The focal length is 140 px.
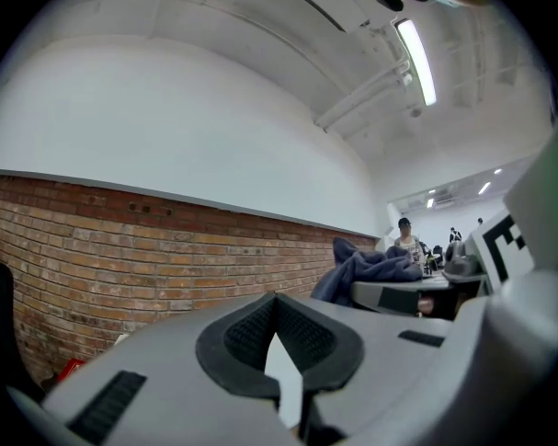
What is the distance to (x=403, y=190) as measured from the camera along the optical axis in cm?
223.2

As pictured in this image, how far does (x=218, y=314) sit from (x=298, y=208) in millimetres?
956

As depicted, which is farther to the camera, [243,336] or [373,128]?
[373,128]

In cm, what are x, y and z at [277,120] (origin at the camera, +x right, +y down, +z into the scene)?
(-1.3, -93.4, 109.0)

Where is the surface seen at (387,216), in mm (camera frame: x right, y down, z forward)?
(2174, -132, 2387)

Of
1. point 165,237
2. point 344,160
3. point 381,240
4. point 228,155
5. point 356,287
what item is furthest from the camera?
point 381,240

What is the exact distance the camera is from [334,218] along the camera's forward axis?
1287 mm

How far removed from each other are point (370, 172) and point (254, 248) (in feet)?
10.69

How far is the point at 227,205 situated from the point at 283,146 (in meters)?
0.71

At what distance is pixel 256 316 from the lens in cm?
7.8

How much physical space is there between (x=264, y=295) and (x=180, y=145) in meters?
0.81

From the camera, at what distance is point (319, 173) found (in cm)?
130.1

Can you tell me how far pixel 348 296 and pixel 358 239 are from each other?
2.10m

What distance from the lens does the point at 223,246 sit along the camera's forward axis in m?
0.76

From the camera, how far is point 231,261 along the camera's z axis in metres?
0.76

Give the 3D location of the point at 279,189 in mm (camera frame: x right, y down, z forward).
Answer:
(0, -222, 914)

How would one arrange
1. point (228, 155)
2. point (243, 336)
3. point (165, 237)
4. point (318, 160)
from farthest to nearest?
point (318, 160), point (228, 155), point (165, 237), point (243, 336)

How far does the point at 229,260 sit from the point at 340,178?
5.096 ft

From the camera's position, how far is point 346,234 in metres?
1.67

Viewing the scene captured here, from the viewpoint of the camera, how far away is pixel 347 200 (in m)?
1.58

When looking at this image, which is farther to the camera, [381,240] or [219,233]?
[381,240]

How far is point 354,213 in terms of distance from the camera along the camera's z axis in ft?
5.37

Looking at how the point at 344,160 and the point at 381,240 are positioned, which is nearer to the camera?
the point at 344,160
